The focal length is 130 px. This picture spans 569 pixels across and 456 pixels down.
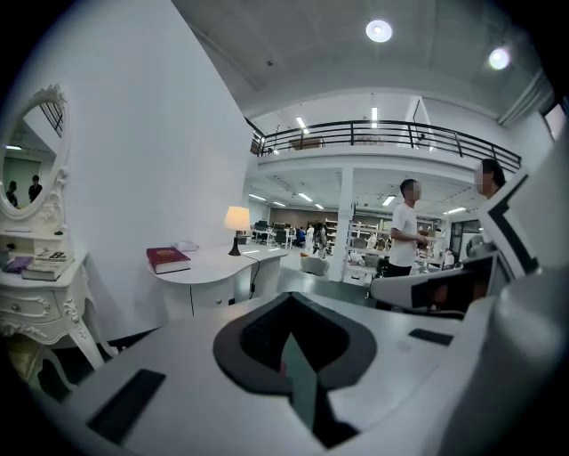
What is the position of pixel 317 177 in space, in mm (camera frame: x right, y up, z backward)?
(879, 1406, -3581)

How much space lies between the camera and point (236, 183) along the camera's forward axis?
4.249 ft

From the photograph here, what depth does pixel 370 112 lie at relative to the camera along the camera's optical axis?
2.847 meters

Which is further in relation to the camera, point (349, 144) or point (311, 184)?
point (311, 184)

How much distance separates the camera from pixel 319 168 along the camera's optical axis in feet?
9.066

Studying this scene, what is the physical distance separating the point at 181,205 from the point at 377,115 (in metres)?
4.940

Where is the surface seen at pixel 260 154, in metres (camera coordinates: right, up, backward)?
(-0.753, 2.184, -3.681)

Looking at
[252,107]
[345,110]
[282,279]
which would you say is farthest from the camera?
[252,107]

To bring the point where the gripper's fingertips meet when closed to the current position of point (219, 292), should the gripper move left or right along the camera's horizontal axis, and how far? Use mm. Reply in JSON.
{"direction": "left", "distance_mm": 370}

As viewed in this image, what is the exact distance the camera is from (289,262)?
3.907 meters

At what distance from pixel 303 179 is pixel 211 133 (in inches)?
130.50

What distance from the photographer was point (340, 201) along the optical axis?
2.528 meters

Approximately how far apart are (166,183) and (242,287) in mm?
1748

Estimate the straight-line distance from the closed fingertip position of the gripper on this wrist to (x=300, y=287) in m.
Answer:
2.384

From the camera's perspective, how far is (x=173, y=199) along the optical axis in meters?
0.802

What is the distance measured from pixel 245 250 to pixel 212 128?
1.141 m

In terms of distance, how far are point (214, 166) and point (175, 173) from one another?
35.1 cm

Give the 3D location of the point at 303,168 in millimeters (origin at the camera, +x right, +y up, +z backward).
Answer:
(399, 1368, -2950)

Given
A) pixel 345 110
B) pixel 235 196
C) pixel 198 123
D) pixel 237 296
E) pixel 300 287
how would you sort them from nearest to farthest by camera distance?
pixel 198 123, pixel 235 196, pixel 237 296, pixel 300 287, pixel 345 110

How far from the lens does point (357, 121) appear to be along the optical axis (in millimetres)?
2450

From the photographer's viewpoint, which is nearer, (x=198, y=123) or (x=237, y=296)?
(x=198, y=123)

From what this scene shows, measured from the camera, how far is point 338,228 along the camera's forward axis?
100.06 inches

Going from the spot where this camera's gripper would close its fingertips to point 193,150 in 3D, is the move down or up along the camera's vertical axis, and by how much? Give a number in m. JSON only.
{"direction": "up", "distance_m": 0.665}

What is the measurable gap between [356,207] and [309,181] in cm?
188.6

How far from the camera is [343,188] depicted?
8.218 feet

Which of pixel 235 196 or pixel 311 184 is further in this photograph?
pixel 311 184

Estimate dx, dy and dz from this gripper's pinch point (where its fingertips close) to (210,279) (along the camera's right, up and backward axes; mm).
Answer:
(-351, -178, -431)
